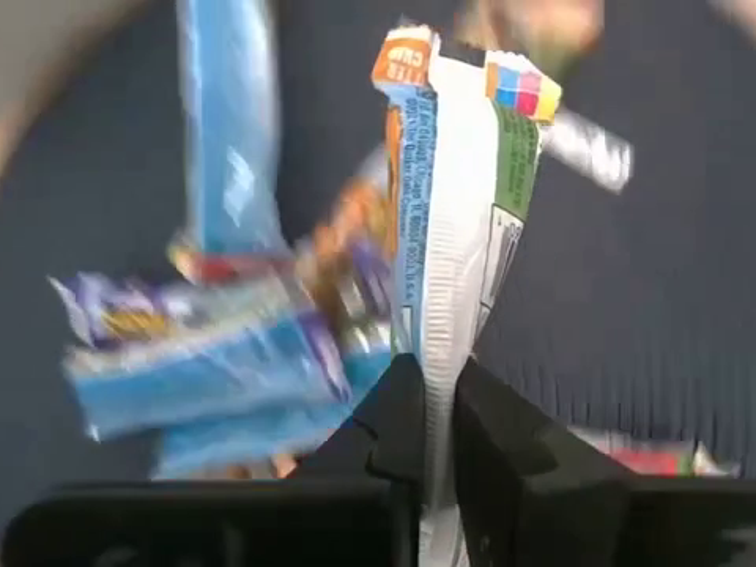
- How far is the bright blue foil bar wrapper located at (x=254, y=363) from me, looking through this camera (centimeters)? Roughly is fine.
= 16
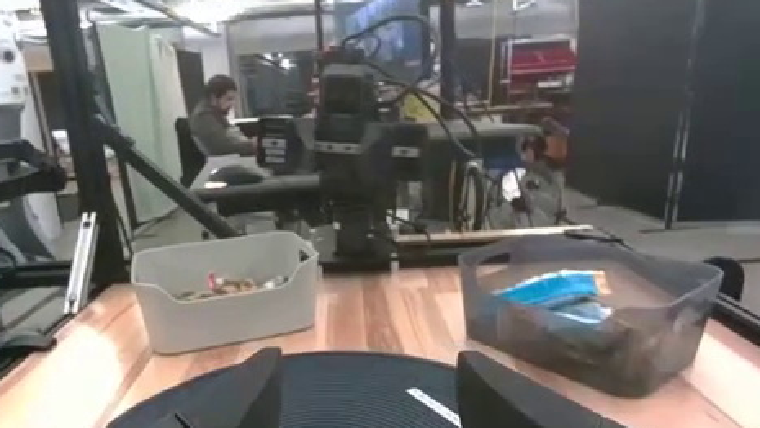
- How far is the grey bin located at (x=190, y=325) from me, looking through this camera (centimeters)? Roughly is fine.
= 54
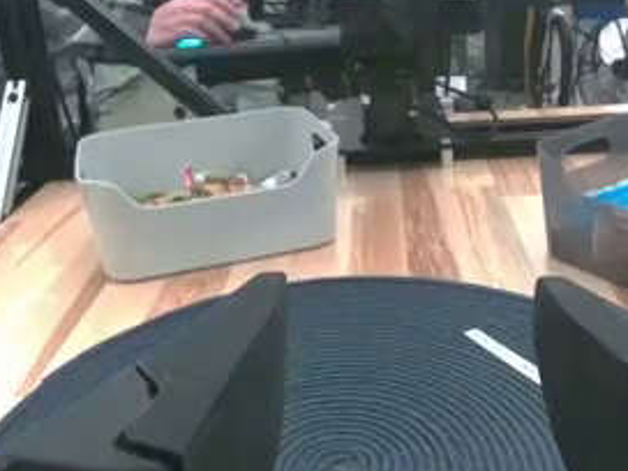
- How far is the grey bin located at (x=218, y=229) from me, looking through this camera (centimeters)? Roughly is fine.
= 55
